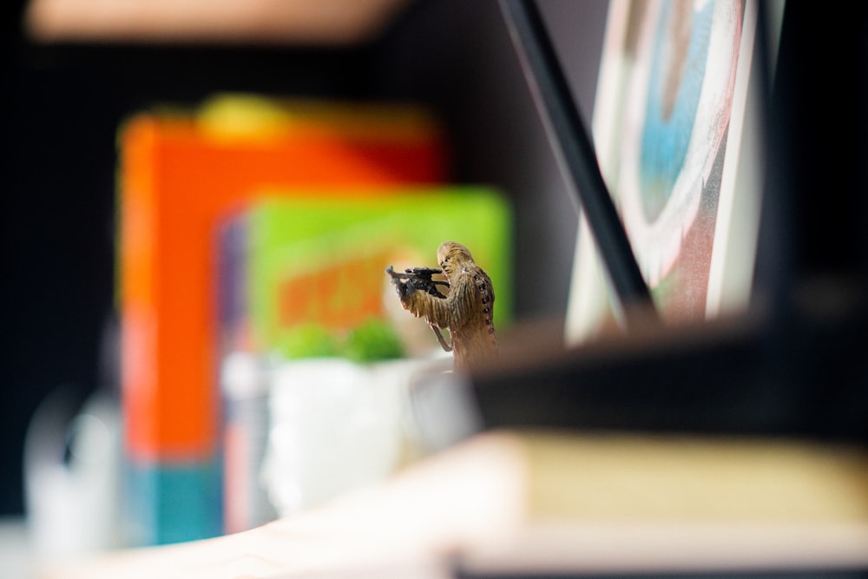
camera to the small figurine at pixel (453, 305) distance pls
about 57.9 cm
